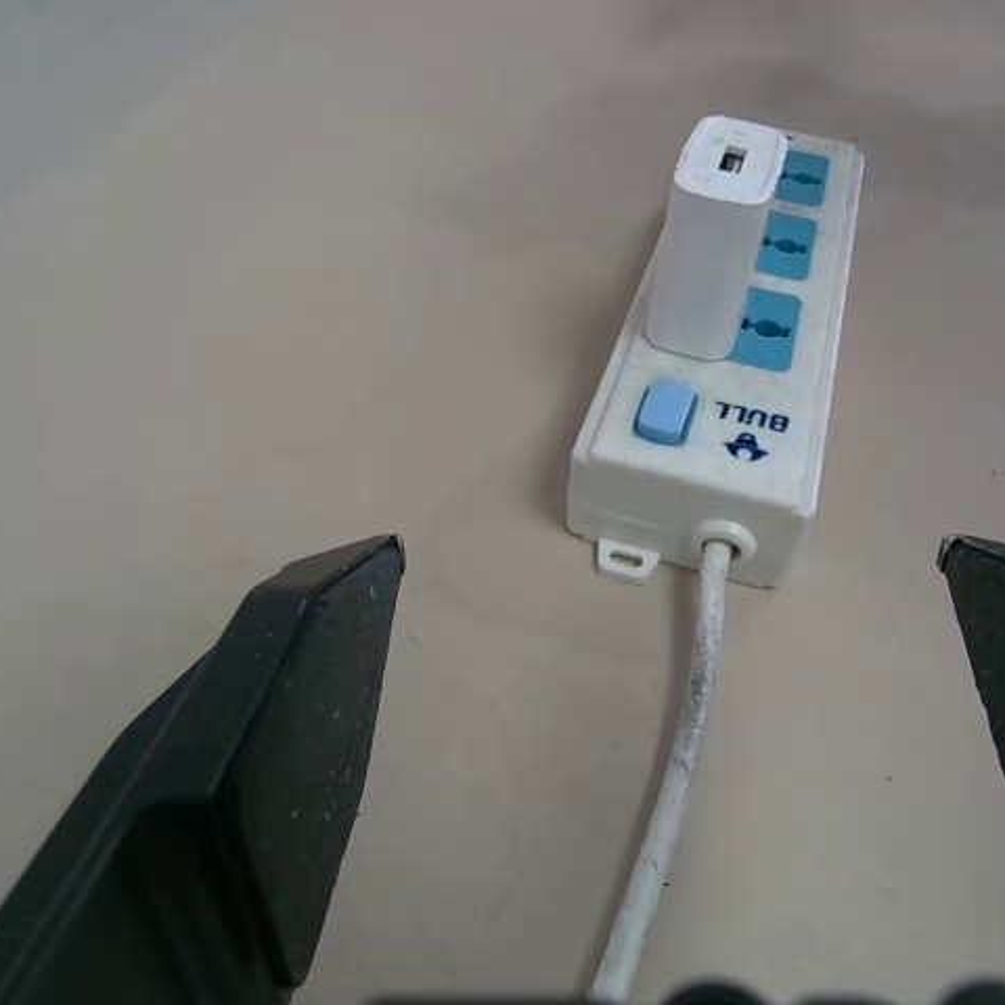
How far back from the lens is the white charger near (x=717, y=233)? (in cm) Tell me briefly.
The white charger near (x=717, y=233) has a depth from the camera of 18.0 cm.
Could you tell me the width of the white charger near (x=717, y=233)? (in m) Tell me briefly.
Width-wise, the white charger near (x=717, y=233) comes in at 0.022 m.
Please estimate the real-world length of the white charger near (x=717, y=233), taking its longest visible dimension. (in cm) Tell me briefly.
End to end, the white charger near (x=717, y=233) spans about 5.5 cm.
